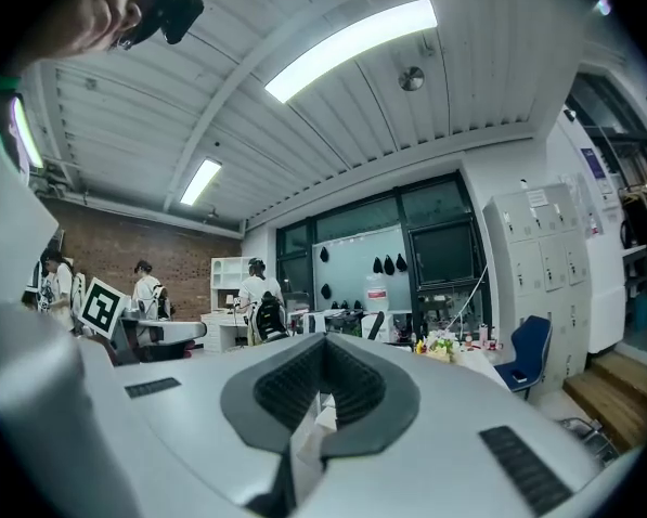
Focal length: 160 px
I'm trying to figure out if the point at [292, 105] or the point at [214, 284] is closer to the camera. Which?

the point at [292, 105]

I'm trying to figure out if the point at [326, 297] or the point at [462, 274] is closer to the camera. Which?

the point at [462, 274]

I'm trying to figure out if the point at [370, 221] or the point at [237, 138] is closer to the camera. Which?

the point at [237, 138]

